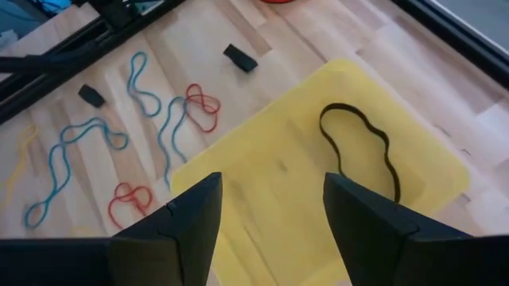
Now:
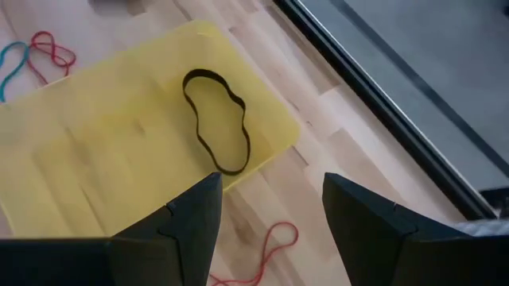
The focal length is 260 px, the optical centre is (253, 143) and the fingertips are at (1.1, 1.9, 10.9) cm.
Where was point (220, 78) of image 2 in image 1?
[355, 109]
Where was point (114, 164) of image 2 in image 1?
[265, 201]
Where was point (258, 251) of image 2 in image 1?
out of view
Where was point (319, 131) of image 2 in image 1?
[479, 160]
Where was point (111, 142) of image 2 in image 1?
[259, 180]
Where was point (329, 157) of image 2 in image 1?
[498, 193]
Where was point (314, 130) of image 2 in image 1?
[473, 160]
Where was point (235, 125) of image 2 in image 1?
[375, 156]
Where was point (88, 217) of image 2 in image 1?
[250, 251]
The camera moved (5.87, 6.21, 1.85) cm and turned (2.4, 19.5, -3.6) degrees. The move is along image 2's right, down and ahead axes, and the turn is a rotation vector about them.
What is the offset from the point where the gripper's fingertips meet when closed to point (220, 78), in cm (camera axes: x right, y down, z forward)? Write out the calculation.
In image 1: (355, 109)
Lens distortion: small
Corrected for the turn = (355, 109) rotated by (-2.4, -19.5, 3.6) degrees = (263, 125)
Parallax in y = 125 - 78 = 47 px
Pixels from centre = 125 - 143 = -18 px
Depth = (focal length * move down - pixels from centre * move ahead) / parallax = (260 * 6.21 - (-18) * 1.85) / 47 = (1614.6 - (-33.3)) / 47 = 1647.9 / 47 = 35.1 cm
Right of the camera = (x - centre x) * depth / focal length = (220 - 253) * 35.1 / 260 = -4.5 cm
Down from the camera = (y - centre y) * depth / focal length = (78 - 143) * 35.1 / 260 = -8.8 cm
Offset = (right, down, depth) - fingertips = (-4.5, -8.8, 35.1) - (1.1, 1.9, 10.9) = (-5.6, -10.7, 24.2) cm
Would closing now pinch that exact spot? no
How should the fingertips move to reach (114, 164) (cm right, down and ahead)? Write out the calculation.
In image 1: (265, 201)
Lens distortion: small
Corrected for the turn = (265, 201) rotated by (-2.4, -19.5, 3.6) degrees = (170, 213)
Parallax in x = 170 - 114 = 56 px
Pixels from centre = 170 - 253 = -83 px
Depth = (focal length * move right - pixels from centre * move ahead) / parallax = (260 * 5.87 - (-83) * 1.85) / 56 = (1526.2 - (-153.55)) / 56 = 1679.75 / 56 = 30.0 cm
Right of the camera: about -16.2 cm
Down from the camera: about 2.5 cm
Offset = (right, down, depth) - fingertips = (-16.2, 2.5, 30.0) - (1.1, 1.9, 10.9) = (-17.3, 0.6, 19.1) cm
Would closing now pinch that exact spot? no
